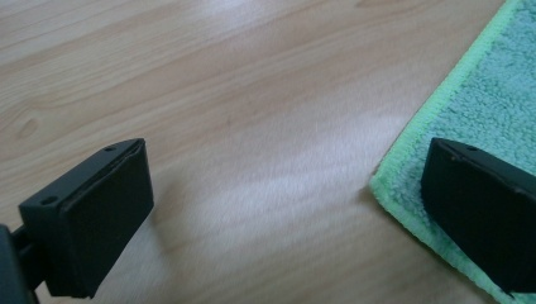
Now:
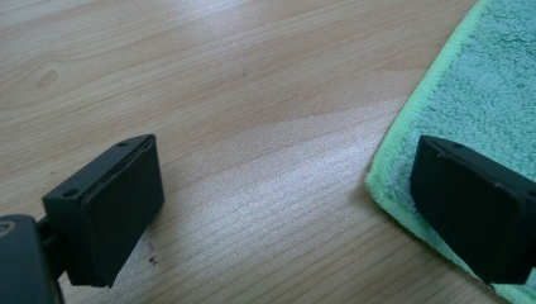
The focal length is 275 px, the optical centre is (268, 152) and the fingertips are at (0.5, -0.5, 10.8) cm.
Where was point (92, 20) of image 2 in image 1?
[75, 61]
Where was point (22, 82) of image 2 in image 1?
[2, 133]
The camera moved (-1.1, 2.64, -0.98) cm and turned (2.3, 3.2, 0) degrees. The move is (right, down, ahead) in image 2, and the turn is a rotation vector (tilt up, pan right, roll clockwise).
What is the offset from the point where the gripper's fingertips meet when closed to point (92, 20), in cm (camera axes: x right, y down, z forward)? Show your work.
Same point in image 1: (75, 61)
Lens distortion: small
Corrected for the turn = (75, 61) rotated by (-2.3, -3.2, 0) degrees = (54, 70)
Shift in y = 70 − 20 = 50 px
Pixels from centre = 70 − 152 = -82 px
Depth = (focal length × move down − pixels from centre × move ahead) / shift = (275 × 2.64 − (-82) × (-0.98)) / 50 = (726 − 80.36) / 50 = 645.64 / 50 = 12.9 cm
Right of the camera = (x − centre x) × depth / focal length = (92 − 268) × 12.9 / 275 = -8.3 cm
Down from the camera = (y − centre y) × depth / focal length = (20 − 152) × 12.9 / 275 = -6.2 cm
Offset = (right, down, depth) − fingertips = (-8.3, -6.2, 12.9) − (0.5, -0.5, 10.8) = (-8.8, -5.7, 2.1) cm
Between the fingers? no
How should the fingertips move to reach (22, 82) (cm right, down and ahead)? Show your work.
Same point in image 1: (2, 133)
Lens distortion: small
Corrected for the turn = (2, 133) rotated by (-2.3, -3.2, 0) degrees = (-29, 143)
Shift in y = 143 − 82 = 61 px
Pixels from centre = 143 − 152 = -9 px
Depth = (focal length × move down − pixels from centre × move ahead) / shift = (275 × 2.64 − (-9) × (-0.98)) / 61 = (726 − 8.82) / 61 = 717.18 / 61 = 11.8 cm
Right of the camera = (x − centre x) × depth / focal length = (22 − 268) × 11.8 / 275 = -10.6 cm
Down from the camera = (y − centre y) × depth / focal length = (82 − 152) × 11.8 / 275 = -3.0 cm
Offset = (right, down, depth) − fingertips = (-10.6, -3.0, 11.8) − (0.5, -0.5, 10.8) = (-11.1, -2.5, 1.0) cm
Between the fingers? no
